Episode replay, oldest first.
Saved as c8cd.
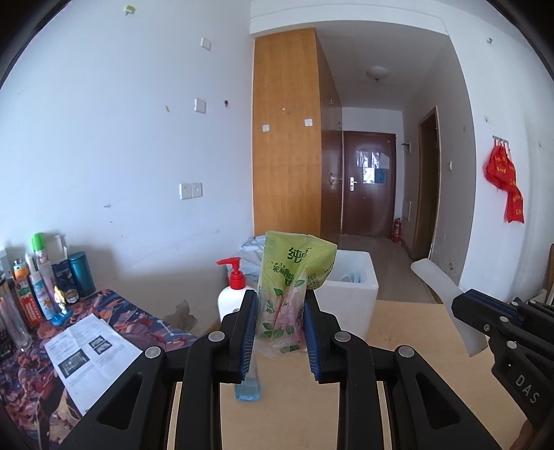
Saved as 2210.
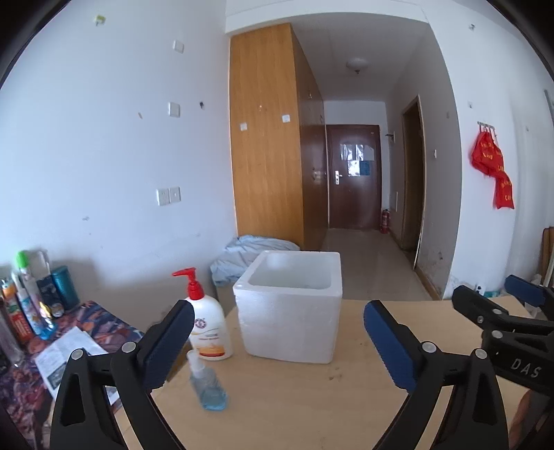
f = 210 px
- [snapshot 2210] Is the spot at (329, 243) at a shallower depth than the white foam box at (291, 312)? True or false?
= false
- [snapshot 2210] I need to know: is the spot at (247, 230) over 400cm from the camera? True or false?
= false
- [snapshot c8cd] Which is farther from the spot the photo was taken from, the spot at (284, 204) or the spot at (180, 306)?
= spot at (284, 204)
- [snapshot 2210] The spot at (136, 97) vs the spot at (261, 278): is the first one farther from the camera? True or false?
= true
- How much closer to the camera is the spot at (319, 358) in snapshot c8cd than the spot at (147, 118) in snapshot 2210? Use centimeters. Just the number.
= 74.2
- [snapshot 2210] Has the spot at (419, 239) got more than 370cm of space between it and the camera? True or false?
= false
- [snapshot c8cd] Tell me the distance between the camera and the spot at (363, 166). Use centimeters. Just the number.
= 359.8
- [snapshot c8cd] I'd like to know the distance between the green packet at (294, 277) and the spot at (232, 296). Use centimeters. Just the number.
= 25.5
